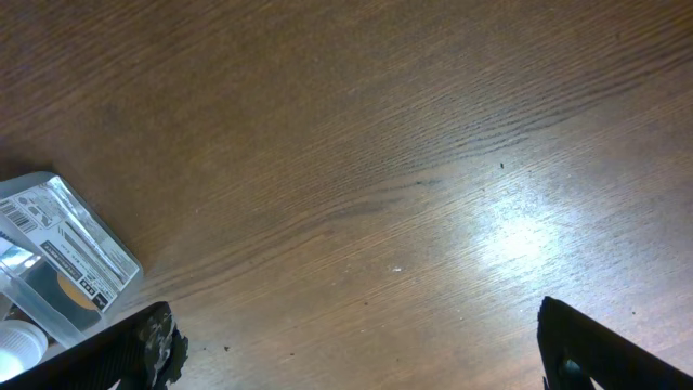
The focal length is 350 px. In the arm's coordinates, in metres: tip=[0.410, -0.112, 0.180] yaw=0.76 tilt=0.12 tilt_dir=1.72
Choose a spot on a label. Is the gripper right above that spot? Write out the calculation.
Label: at (41, 210)
Going straight down, the gripper lands at: (328, 159)
Error right in the picture ≈ -0.188 m
Error up in the picture ≈ -0.021 m
Picture right, in the arm's axes = (cos(yaw), sin(yaw)) = (cos(0.76), sin(0.76)) = (0.725, 0.689)
Picture up, in the arm's axes = (-sin(yaw), cos(yaw)) = (-0.689, 0.725)
Move = error right × picture right + error up × picture up = -0.188 × (0.725, 0.689) + (-0.021) × (-0.689, 0.725) = (-0.122, -0.145) m
Target = tip + move = (0.410, -0.112) + (-0.122, -0.145) = (0.288, -0.257) m
Length of the move = √((-0.122)² + (-0.145)²) = 0.189 m
Lined up (within 0.02 m)? 0.189 ≥ 0.02, so no
